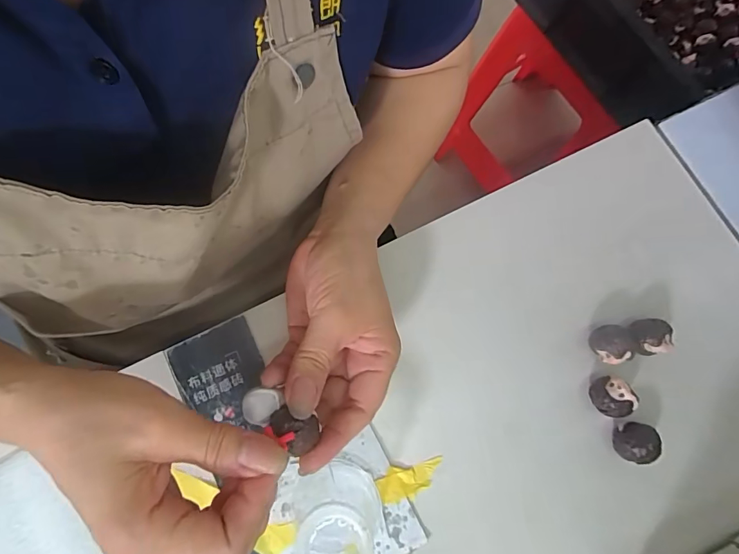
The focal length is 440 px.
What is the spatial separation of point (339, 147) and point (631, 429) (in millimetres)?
255

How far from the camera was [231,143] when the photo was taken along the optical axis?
211mm

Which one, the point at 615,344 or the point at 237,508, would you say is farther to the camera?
the point at 615,344

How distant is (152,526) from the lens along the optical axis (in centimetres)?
16.3

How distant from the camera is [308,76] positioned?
224mm

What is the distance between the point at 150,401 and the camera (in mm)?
177

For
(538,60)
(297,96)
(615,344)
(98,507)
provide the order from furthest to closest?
(538,60) → (615,344) → (297,96) → (98,507)

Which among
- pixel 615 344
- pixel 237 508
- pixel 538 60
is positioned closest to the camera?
pixel 237 508

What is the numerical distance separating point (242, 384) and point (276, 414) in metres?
0.081

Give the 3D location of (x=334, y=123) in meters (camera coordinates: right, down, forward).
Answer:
(-0.022, -0.091, 0.258)

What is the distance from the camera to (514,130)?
1.208 metres

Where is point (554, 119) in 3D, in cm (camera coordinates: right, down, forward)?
(45.3, -39.3, 114.7)

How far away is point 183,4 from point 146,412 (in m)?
0.167

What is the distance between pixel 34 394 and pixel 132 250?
75mm

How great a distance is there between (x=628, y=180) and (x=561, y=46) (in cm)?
44.4

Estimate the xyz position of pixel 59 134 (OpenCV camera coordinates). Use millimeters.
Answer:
(-139, -64, 183)

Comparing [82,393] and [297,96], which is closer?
[82,393]

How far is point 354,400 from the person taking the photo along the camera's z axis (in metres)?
0.239

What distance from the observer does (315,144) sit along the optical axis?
259mm

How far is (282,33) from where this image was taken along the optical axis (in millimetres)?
202

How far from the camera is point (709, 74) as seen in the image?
66.6 cm

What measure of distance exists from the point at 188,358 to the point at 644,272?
0.327 m

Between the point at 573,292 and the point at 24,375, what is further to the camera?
the point at 573,292
